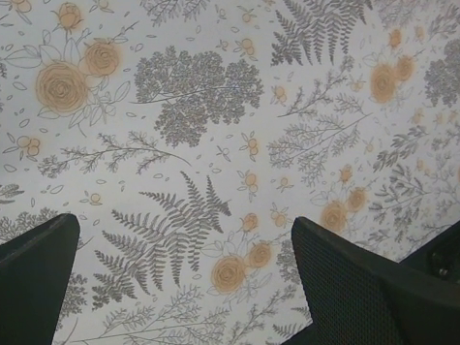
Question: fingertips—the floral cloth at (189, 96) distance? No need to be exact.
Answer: 9in

